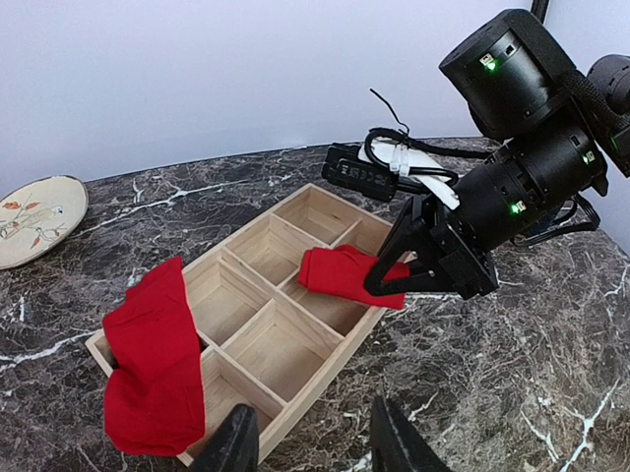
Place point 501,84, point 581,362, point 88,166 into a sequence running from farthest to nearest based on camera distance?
point 88,166 > point 581,362 > point 501,84

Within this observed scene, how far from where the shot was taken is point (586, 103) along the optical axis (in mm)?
136

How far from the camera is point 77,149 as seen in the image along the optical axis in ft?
1.50

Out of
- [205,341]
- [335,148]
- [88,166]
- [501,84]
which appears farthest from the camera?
[88,166]

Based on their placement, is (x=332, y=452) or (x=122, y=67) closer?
(x=332, y=452)

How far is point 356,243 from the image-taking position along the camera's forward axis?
1.329 feet

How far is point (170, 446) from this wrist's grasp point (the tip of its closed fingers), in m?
0.15

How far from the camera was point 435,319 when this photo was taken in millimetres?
343

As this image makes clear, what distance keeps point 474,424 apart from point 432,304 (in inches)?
5.65

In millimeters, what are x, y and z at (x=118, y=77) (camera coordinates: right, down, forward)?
(-284, -242, 417)

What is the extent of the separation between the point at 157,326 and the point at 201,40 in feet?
1.36

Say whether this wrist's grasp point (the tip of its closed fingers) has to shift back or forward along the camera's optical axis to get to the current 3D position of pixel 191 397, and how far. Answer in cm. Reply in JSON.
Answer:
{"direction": "forward", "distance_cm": 11.2}

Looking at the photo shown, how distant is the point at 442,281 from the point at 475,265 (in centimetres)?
3.6

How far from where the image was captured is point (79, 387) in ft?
0.80

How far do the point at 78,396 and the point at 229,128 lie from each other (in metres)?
0.46

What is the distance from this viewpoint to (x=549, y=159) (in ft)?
0.54

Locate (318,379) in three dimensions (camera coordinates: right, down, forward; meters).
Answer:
(0.008, 0.103, 0.231)

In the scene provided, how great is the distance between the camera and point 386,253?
9.67 inches

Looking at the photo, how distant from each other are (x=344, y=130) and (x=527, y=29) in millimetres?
512

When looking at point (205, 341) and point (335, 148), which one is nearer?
point (335, 148)

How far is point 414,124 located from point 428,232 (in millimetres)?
552

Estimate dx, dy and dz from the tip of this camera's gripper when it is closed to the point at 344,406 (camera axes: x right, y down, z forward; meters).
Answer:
(0.030, 0.094, 0.176)

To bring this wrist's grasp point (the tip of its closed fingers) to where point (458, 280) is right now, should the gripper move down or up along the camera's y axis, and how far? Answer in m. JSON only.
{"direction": "up", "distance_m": 0.024}

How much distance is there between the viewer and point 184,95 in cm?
48.1

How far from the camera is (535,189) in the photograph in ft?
0.58

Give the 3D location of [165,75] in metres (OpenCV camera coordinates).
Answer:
(-0.216, -0.249, 0.447)
